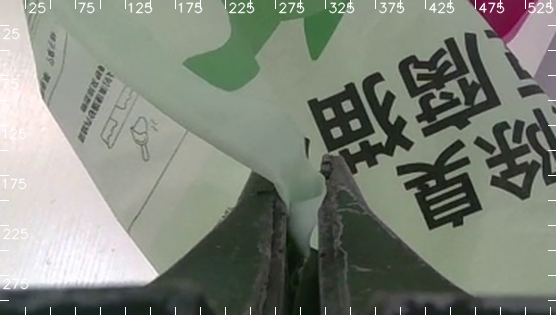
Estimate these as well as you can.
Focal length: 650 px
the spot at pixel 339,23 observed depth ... 206 mm
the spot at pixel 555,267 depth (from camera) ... 198 mm
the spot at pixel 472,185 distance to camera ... 203 mm
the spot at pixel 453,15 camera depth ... 204 mm
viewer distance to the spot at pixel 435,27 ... 205 mm
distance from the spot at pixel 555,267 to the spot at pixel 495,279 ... 19 mm
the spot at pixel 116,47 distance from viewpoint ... 134 mm
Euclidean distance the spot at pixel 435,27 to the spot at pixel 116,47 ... 112 mm
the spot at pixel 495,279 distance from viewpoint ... 202 mm
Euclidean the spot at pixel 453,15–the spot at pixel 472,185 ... 55 mm
